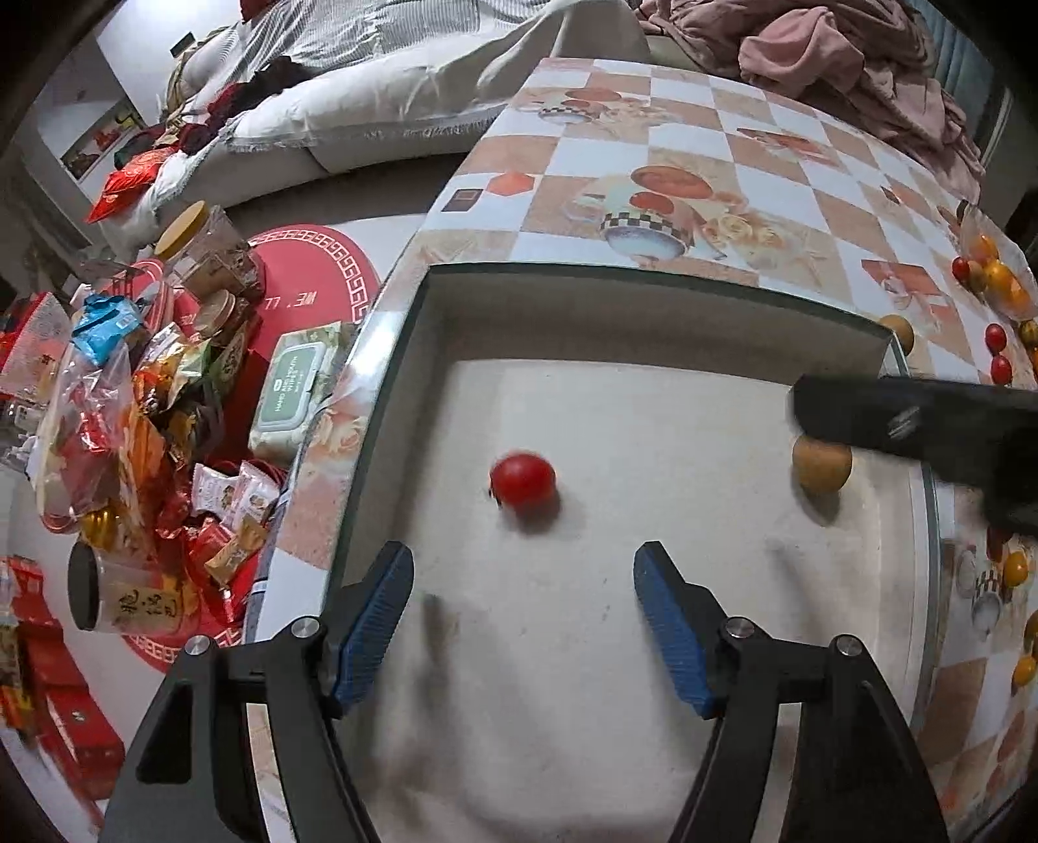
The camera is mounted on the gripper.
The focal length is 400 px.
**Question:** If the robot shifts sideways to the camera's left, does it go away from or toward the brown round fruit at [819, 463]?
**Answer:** away from

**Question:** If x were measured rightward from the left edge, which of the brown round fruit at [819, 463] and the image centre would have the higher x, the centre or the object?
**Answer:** the object

